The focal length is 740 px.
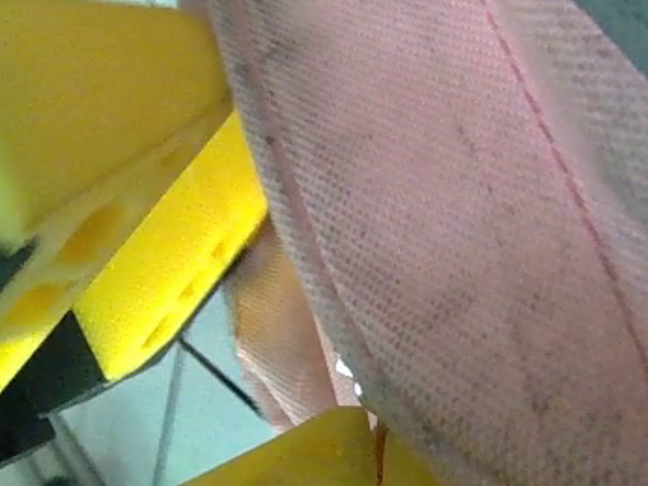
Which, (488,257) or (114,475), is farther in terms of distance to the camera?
(114,475)

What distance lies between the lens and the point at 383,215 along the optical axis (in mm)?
78

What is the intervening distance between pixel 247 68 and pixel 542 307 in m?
0.045

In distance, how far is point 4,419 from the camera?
14.5cm

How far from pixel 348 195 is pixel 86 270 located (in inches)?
1.53

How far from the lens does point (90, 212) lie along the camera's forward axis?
88 mm

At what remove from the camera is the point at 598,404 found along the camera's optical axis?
66 mm

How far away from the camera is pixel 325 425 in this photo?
0.285 feet

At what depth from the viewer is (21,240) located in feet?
0.257

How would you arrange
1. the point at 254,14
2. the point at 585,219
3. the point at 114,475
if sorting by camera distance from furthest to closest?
the point at 114,475 → the point at 254,14 → the point at 585,219

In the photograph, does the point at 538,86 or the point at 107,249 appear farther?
the point at 107,249

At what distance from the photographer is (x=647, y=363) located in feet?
0.213

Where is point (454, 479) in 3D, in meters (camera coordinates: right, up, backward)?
(0.012, -0.022, -0.071)

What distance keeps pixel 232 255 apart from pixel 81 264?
0.055 metres

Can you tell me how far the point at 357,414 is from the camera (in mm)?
89

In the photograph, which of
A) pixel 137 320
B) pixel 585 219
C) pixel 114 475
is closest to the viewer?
pixel 585 219

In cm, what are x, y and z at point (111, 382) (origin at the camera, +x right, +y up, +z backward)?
(-4.2, -2.7, -15.1)

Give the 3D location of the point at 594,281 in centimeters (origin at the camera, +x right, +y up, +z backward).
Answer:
(2.5, -0.4, -6.8)

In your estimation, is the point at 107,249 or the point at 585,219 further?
the point at 107,249

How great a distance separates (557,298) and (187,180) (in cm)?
8.7

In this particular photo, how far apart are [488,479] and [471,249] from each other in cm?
2.2

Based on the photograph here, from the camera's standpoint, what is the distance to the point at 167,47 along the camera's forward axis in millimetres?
95
